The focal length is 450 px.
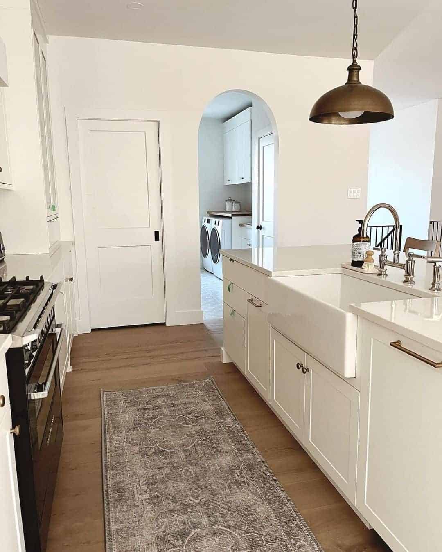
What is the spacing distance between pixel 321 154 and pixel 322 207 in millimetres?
539

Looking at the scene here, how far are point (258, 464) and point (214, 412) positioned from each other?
1.85 ft

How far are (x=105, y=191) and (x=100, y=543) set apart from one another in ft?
10.5

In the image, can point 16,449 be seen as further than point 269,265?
No

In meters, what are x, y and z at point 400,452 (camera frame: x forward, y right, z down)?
(1.36, 0.53, 0.53)

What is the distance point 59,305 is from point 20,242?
0.73 meters

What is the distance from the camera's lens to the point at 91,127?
13.5ft

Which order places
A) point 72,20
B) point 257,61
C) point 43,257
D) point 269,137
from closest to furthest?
point 43,257 < point 72,20 < point 257,61 < point 269,137

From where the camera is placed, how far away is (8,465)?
123 centimetres

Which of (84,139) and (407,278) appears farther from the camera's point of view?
(84,139)

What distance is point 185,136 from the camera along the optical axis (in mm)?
4273

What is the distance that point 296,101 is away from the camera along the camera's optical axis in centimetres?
451

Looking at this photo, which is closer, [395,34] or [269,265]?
[269,265]

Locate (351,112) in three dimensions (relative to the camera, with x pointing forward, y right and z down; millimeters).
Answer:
(2145, 616, -771)

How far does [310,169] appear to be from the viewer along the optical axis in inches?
184

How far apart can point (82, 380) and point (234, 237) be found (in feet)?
13.2

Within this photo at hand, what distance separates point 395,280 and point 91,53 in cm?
333

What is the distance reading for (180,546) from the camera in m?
1.62

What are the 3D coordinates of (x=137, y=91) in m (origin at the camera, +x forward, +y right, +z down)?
(4.10, -0.75, -1.66)

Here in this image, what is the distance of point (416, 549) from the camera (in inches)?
51.2

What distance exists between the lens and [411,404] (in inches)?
51.2

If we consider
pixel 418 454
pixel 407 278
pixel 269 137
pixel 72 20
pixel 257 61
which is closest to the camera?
pixel 418 454

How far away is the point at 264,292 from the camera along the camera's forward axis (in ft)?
8.08
